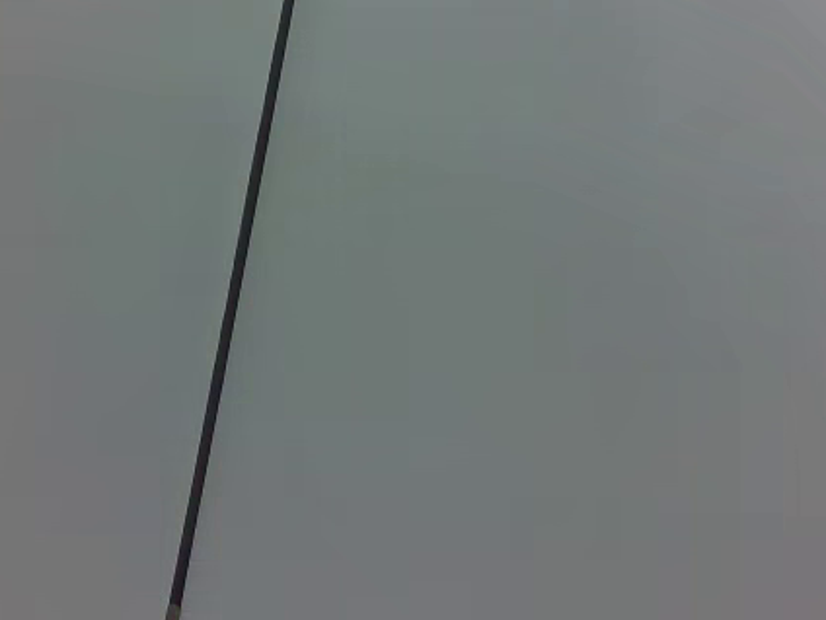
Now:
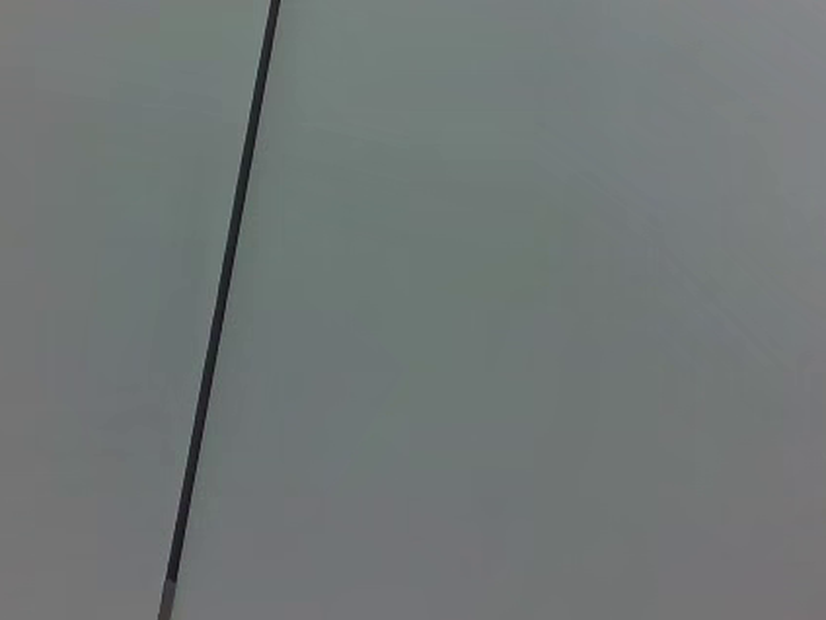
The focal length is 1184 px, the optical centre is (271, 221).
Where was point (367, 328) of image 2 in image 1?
[394, 325]
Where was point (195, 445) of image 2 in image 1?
[203, 453]
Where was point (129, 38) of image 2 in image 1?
[133, 2]
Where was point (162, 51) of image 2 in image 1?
[170, 17]
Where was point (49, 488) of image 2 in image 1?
[39, 500]
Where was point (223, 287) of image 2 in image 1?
[234, 278]
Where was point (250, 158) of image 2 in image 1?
[266, 137]
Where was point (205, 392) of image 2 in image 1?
[214, 395]
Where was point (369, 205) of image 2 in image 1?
[397, 189]
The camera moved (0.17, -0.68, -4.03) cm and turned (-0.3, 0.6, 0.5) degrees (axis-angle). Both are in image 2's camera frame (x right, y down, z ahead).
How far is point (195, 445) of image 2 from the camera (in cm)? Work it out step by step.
In image 1: (203, 453)
Lens distortion: small
Without the rotation = (203, 453) rotated by (0.3, -0.6, -0.5) degrees = (193, 447)
Parallax in x = 193 - 195 = -2 px, too small to triangulate
Estimated depth: about 40.3 cm
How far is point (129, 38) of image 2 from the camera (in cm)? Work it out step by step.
In image 1: (133, 2)
Lens distortion: small
Without the rotation = (133, 2) rotated by (0.3, -0.6, -0.5) degrees = (118, -3)
Parallax in y = -3 - 38 = -41 px
Pixels from centre = -3 - 221 = -224 px
Depth = (focal length * move down - pixels from centre * move ahead) / parallax = (1184 * (-0.68) - (-224) * (-4.03)) / (-41) = (-805.12 - 902.72) / (-41) = -1707.84 / (-41) = 41.7 cm
